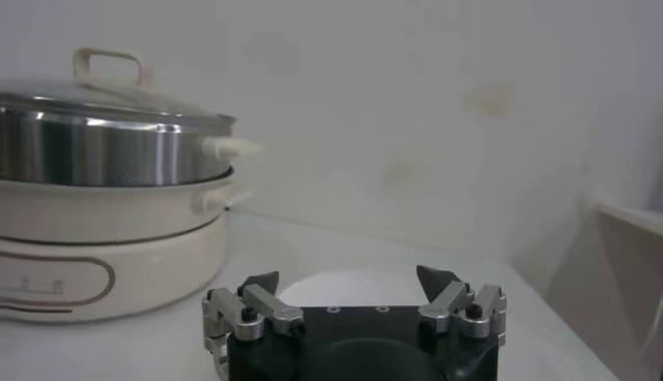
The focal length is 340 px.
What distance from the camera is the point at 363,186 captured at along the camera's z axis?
713 millimetres

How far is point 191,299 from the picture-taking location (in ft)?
1.38

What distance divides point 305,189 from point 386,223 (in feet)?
0.61

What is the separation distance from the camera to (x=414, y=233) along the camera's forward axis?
72.3 cm

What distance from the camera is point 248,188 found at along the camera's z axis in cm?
74.4

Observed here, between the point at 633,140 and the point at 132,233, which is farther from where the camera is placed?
the point at 633,140

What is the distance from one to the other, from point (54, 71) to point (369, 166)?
0.74m

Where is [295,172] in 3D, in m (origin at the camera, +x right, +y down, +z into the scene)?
(-0.081, -0.052, 0.723)

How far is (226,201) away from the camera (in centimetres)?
39.7

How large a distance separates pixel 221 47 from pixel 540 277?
0.82 metres

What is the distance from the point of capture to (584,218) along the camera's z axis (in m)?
0.68

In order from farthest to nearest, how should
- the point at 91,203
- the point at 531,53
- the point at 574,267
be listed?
the point at 574,267
the point at 531,53
the point at 91,203

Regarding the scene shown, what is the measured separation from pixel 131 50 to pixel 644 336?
49.22 inches

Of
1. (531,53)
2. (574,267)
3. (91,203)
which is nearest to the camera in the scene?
(91,203)

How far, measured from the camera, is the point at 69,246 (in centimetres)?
32.4

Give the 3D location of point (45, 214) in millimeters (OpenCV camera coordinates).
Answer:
(-266, 17, 310)

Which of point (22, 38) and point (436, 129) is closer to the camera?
point (436, 129)

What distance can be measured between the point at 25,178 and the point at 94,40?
601mm

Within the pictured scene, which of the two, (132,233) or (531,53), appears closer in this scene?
(132,233)

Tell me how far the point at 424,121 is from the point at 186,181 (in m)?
0.47

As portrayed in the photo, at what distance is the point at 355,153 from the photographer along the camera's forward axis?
70.0 centimetres

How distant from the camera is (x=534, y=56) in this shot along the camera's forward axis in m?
0.62

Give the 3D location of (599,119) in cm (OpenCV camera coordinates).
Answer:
(50.0, -14.6, 63.6)
